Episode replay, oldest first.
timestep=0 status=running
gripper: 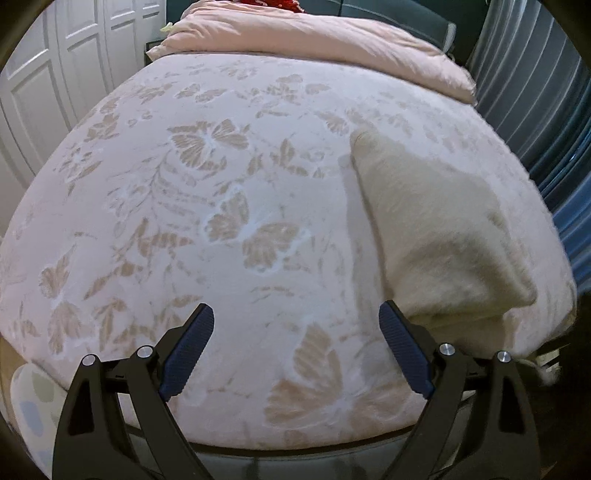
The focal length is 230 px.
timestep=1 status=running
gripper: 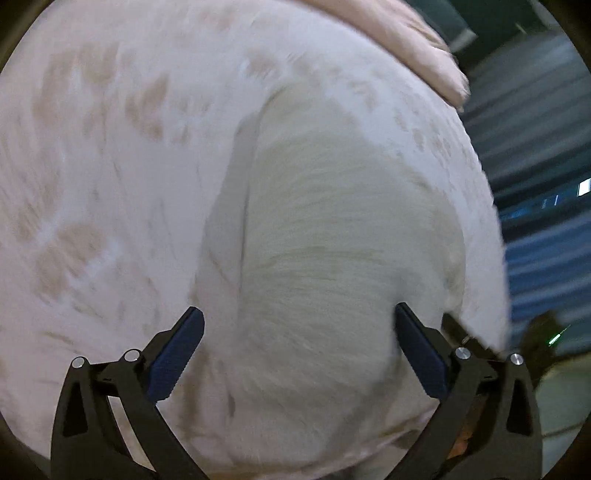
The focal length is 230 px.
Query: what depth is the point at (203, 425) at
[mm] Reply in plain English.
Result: In this image, the depth of the point at (203, 425) is roughly 97 millimeters.
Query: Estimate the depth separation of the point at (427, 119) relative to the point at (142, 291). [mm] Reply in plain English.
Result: Behind the point at (142, 291), at a greater camera distance, sits the point at (427, 119), by 410 millimeters.
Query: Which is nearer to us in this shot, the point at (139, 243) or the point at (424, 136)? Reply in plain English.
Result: Looking at the point at (139, 243) and the point at (424, 136), what sits nearer the lens is the point at (139, 243).
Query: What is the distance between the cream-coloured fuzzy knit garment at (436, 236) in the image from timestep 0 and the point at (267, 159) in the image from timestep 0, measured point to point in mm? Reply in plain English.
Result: The cream-coloured fuzzy knit garment at (436, 236) in the image from timestep 0 and the point at (267, 159) in the image from timestep 0 are 232 millimeters apart.
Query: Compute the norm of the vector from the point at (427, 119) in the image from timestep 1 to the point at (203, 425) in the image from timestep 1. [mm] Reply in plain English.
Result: The direct distance between the point at (427, 119) in the image from timestep 1 and the point at (203, 425) in the image from timestep 1 works out to 773 millimeters.
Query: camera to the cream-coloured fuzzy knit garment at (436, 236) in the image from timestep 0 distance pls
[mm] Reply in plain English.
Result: The cream-coloured fuzzy knit garment at (436, 236) in the image from timestep 0 sits 180 millimeters from the camera.
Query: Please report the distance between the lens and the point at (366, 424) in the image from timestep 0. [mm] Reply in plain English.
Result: The point at (366, 424) in the image from timestep 0 sits 156 millimeters from the camera.
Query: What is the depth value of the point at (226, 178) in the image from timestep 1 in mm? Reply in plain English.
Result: The point at (226, 178) in the image from timestep 1 lies at roughly 151 millimeters from the camera.
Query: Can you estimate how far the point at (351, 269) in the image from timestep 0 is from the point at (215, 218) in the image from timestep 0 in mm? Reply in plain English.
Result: Measured point to point, the point at (215, 218) in the image from timestep 0 and the point at (351, 269) in the image from timestep 0 are 154 millimeters apart.
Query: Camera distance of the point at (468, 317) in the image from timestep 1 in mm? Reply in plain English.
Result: From where the picture was taken, the point at (468, 317) in the image from timestep 1 is about 321 millimeters away.
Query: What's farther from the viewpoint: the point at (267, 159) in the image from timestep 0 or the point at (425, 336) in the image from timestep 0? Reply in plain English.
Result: Comparing the point at (425, 336) in the image from timestep 0 and the point at (267, 159) in the image from timestep 0, the more distant object is the point at (267, 159) in the image from timestep 0.
